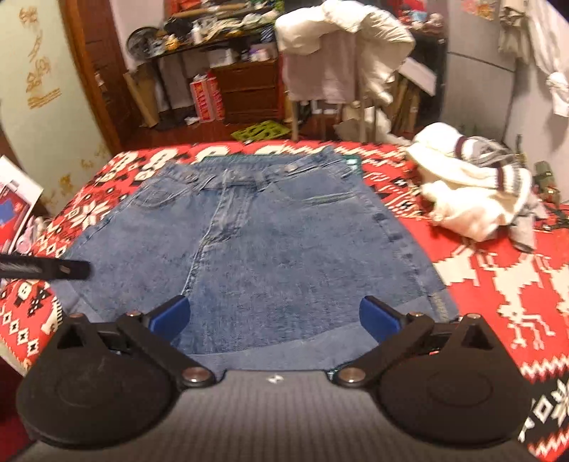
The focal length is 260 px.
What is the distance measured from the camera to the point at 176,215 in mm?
362

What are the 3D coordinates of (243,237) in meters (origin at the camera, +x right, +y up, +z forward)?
(-0.037, -0.005, 0.313)

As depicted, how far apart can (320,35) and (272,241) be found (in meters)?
0.860

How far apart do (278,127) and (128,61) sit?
6.425ft

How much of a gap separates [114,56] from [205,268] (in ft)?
9.225

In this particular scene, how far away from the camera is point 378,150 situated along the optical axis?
1.470ft

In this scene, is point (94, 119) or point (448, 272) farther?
point (94, 119)

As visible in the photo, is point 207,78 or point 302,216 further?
point 207,78

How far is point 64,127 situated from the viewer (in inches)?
46.13

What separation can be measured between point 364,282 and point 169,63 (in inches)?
104.21

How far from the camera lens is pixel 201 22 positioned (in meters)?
1.481

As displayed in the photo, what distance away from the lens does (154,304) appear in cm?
26.2

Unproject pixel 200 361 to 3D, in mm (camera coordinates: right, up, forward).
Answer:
(-66, -116, 213)

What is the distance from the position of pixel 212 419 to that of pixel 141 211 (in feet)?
1.326

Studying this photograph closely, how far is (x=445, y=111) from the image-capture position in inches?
49.48

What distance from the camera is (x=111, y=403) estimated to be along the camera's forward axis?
0.038 meters

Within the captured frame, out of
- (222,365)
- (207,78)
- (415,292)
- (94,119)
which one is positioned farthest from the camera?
(207,78)

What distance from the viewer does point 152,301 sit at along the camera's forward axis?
26.5 centimetres

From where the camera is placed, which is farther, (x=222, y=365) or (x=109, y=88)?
(x=109, y=88)

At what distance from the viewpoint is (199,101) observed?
6.527 feet

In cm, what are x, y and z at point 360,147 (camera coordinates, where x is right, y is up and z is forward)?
(16.1, 16.1, 46.0)

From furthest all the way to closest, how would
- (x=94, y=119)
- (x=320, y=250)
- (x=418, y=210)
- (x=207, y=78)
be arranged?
(x=207, y=78) > (x=94, y=119) > (x=418, y=210) > (x=320, y=250)

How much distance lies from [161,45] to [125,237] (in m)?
2.156
